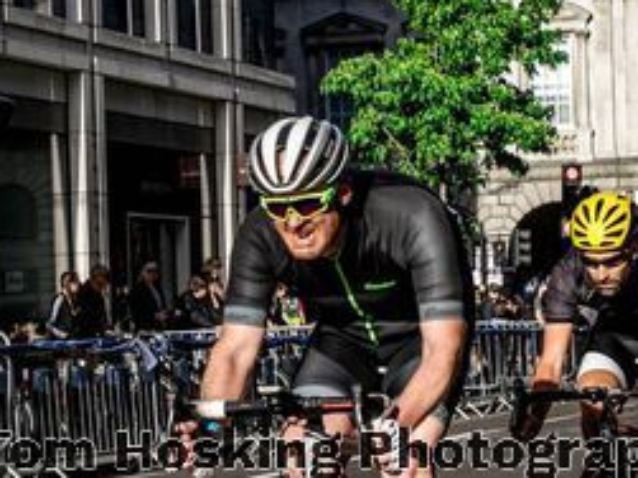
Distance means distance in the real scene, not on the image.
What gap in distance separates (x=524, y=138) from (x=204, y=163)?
9.78 meters

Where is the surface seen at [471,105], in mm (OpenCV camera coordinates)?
(3515, -3072, 38781)

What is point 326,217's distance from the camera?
486cm

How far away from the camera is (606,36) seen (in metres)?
52.7

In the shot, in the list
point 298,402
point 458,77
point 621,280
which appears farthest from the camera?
point 458,77

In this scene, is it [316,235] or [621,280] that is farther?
[621,280]

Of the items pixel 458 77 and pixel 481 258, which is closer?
pixel 458 77

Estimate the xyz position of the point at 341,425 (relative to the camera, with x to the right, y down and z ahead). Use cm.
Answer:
(7, 54, 488)

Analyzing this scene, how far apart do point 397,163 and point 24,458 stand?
26.4m

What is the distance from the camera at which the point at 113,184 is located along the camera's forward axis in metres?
28.5

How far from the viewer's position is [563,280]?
7.05m

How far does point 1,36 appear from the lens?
83.4 feet

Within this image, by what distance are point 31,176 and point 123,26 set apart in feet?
12.8

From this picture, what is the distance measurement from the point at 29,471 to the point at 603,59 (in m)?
41.1

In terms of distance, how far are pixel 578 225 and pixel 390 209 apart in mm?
1936

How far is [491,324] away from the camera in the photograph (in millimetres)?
24760

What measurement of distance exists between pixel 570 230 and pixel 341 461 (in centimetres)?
236

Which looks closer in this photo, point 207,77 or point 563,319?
point 563,319

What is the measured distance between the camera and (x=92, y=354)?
15.0 m

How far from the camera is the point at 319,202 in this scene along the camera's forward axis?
4.73m

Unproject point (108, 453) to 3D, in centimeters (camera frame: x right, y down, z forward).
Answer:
(-188, 191, 1496)

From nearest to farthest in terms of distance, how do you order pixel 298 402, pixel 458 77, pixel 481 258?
pixel 298 402, pixel 458 77, pixel 481 258

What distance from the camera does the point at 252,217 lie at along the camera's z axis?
5.30 metres
